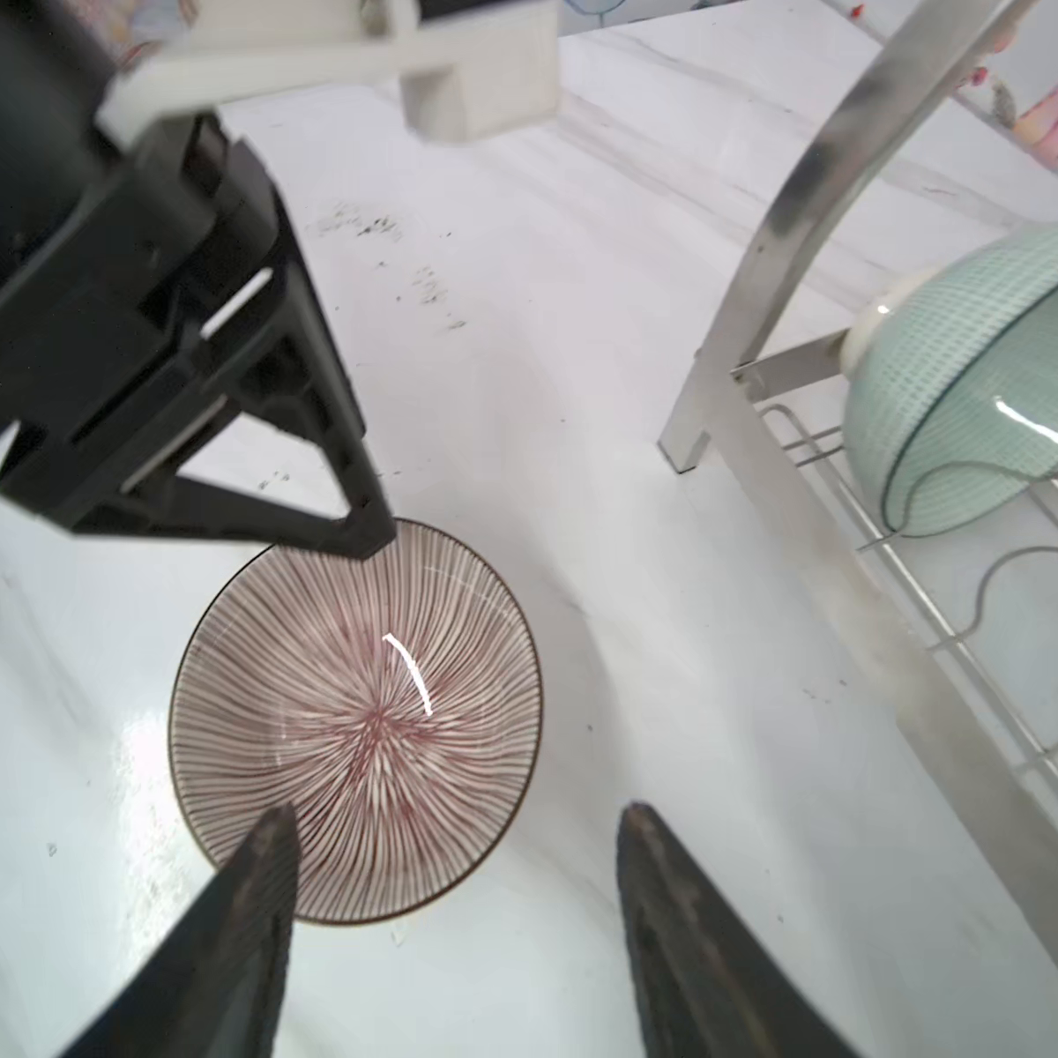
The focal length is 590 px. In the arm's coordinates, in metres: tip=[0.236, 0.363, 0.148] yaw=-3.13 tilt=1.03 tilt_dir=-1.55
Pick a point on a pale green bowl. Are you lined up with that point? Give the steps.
Pale green bowl: at (1046, 292)
Spot straight below the gripper: (446, 862)
Offset right in the image ≈ 0.168 m
Offset up in the image ≈ 0.125 m
Image right, in the arm's axes = (cos(yaw), sin(yaw)) = (cos(-3.13), sin(-3.13)) = (-1.000, -0.012)
Image up, in the arm's axes = (-sin(yaw), cos(yaw)) = (0.012, -1.000)
Move = offset right · image right + offset up · image up = 0.168 · (-1.000, -0.012) + 0.125 · (0.012, -1.000) = (-0.167, -0.127) m
New position = tip + move = (0.236, 0.363) + (-0.167, -0.127) = (0.069, 0.236) m
Length of the move = √((-0.167)² + (-0.127)²) = 0.210 m
Lined up (within 0.02 m)? 0.210 ≥ 0.02, so no
